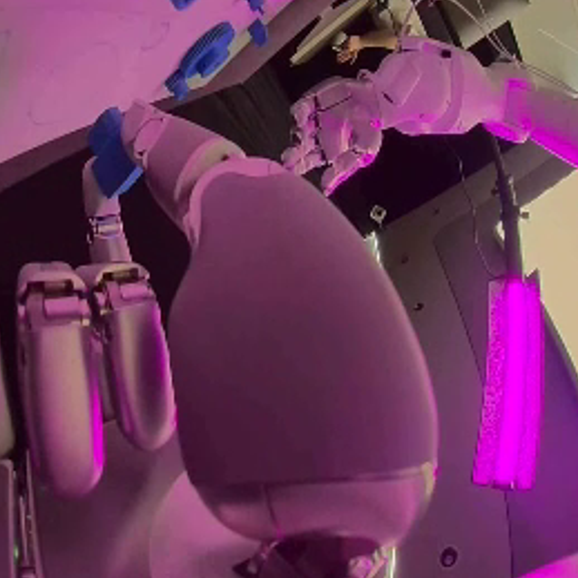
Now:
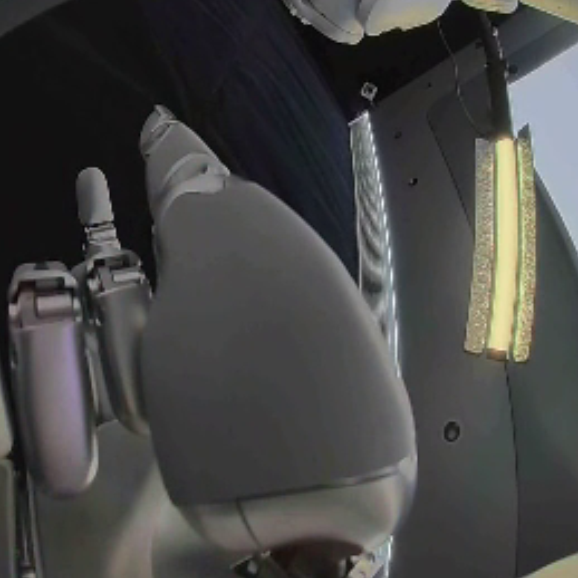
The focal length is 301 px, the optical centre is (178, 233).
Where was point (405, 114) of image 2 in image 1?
[411, 239]
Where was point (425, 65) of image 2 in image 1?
[433, 192]
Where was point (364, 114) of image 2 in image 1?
[372, 236]
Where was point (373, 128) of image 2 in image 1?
[380, 251]
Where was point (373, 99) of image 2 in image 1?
[382, 221]
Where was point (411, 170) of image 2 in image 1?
[417, 296]
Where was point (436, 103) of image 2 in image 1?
[443, 230]
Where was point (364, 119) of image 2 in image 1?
[373, 242]
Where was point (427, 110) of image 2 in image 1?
[434, 236]
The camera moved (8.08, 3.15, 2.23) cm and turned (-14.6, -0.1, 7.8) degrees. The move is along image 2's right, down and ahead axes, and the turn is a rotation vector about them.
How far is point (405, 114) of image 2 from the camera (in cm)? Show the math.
Match in image 1: (411, 239)
Lens distortion: too large to triangulate
Depth ≈ 205.0 cm
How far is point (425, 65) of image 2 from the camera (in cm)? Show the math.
Match in image 1: (433, 192)
Lens distortion: too large to triangulate
Depth ≈ 206.8 cm
